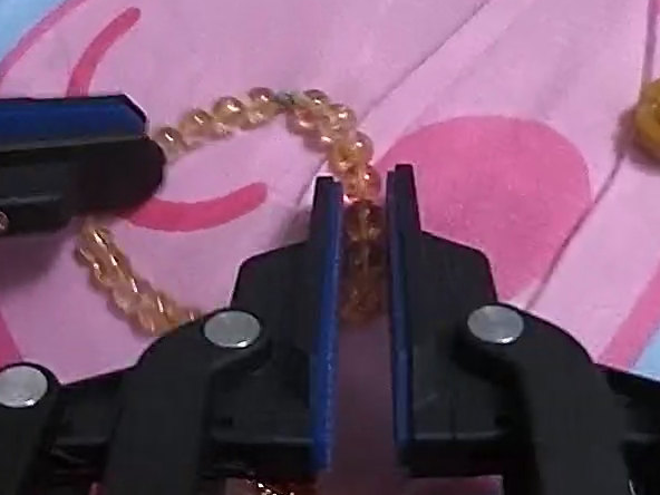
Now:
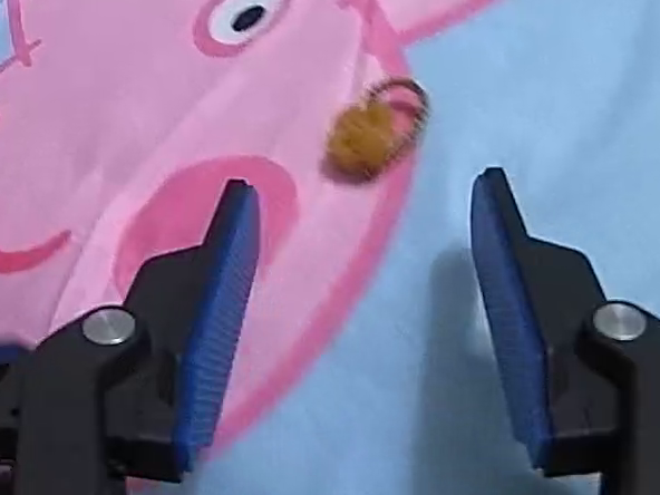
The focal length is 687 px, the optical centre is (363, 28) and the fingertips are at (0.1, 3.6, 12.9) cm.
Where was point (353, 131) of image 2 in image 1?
out of view
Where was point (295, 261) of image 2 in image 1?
[591, 253]
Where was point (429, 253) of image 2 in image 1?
out of view
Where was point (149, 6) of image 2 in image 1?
out of view
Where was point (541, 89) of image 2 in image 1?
out of view
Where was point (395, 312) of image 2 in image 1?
out of view
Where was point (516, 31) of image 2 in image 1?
out of view
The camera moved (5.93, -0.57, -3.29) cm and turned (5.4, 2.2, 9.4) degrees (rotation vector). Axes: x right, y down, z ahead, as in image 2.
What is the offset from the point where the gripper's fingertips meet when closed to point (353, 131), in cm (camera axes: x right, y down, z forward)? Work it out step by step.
In image 1: out of view, so can't triangulate
Estimated depth ≈ 15.7 cm
Right of the camera = (x - centre x) * depth / focal length = (353 - 363) * 15.7 / 687 = -0.2 cm
Down from the camera = (y - centre y) * depth / focal length = (131 - 28) * 15.7 / 687 = 2.4 cm
Offset = (right, down, depth) - fingertips = (-0.2, 2.4, 15.7) - (0.1, 3.6, 12.9) = (-0.3, -1.2, 2.8) cm
Between the fingers? no
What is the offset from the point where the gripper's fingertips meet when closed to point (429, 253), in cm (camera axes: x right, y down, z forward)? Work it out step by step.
In image 1: out of view, so can't triangulate
Estimated depth ≈ 13.6 cm
Right of the camera ≈ 1.4 cm
Down from the camera ≈ 4.6 cm
Offset = (right, down, depth) - fingertips = (1.4, 4.6, 13.6) - (0.1, 3.6, 12.9) = (1.3, 1.0, 0.7) cm
Between the fingers? maybe
